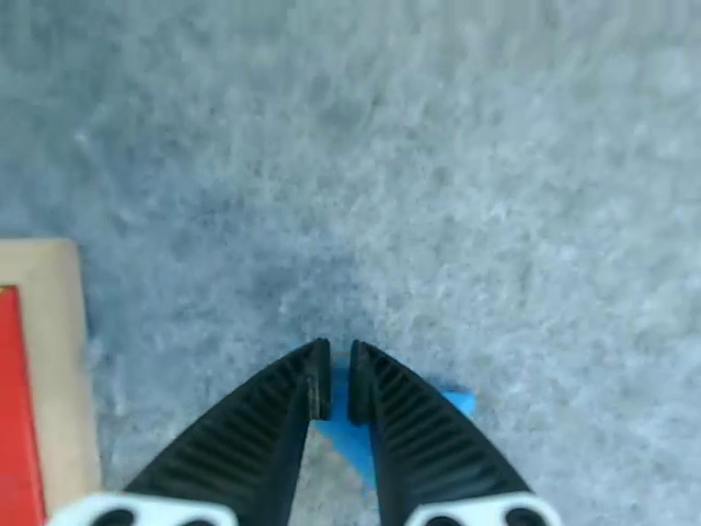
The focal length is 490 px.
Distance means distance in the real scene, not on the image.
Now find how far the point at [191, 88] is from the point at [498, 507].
10.7 cm

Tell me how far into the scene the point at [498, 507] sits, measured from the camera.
7.5 cm

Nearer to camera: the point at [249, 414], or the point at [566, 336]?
The point at [249, 414]

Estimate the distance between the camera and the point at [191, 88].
11.6 cm

